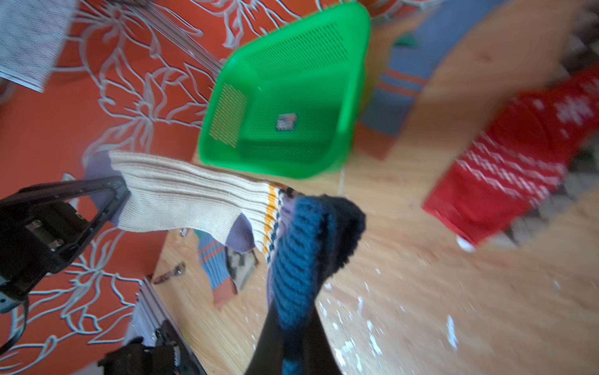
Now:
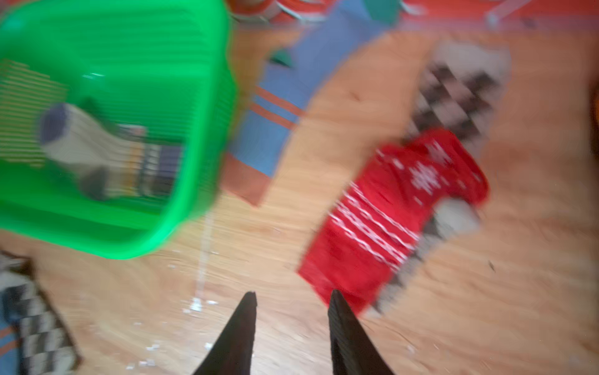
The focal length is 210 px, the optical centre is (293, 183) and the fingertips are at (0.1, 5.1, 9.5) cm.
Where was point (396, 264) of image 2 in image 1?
[535, 198]
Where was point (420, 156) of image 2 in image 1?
[570, 91]
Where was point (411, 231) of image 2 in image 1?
[555, 165]
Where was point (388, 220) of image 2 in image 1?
[524, 159]
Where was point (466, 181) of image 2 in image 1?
out of view
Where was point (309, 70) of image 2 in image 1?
[434, 45]
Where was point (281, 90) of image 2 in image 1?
[406, 67]
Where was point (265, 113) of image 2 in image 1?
[392, 88]
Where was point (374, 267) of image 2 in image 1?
[508, 201]
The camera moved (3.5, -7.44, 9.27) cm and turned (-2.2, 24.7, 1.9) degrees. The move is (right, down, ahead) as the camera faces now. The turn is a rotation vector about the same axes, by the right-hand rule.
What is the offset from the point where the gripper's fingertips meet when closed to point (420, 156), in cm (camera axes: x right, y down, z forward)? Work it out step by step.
In image 1: (570, 91)
Lens distortion: small, but non-square pixels can throw off triangulation
Depth ≈ 19.7 cm
Right of the camera ≈ 12.0 cm
Down from the camera ≈ -2.4 cm
Offset = (right, down, depth) − fingertips = (12.0, -2.4, 19.7) − (0.1, 5.1, 9.5) = (11.9, -7.5, 10.2) cm
Between the fingers? no
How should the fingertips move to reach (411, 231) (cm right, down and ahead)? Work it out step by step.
In image 1: (555, 165)
Lens distortion: small
Without the rotation = (555, 165) rotated by (2.2, -24.7, -1.9) degrees = (398, 159)
Disparity in y = 159 − 231 = -72 px
Pixels from centre = 159 − 183 = -24 px
Depth = (focal length × move down − pixels from centre × move ahead) ÷ disparity = (210 × (-7.44) − (-24) × 9.27) ÷ (-72) = (-1562.4 − (-222.48)) ÷ (-72) = -1339.92 ÷ (-72) = 18.6 cm
Right of the camera ≈ 10.5 cm
Down from the camera ≈ 4.0 cm
Offset = (right, down, depth) − fingertips = (10.5, 4.0, 18.6) − (0.1, 5.1, 9.5) = (10.4, -1.1, 9.1) cm
Between the fingers? no
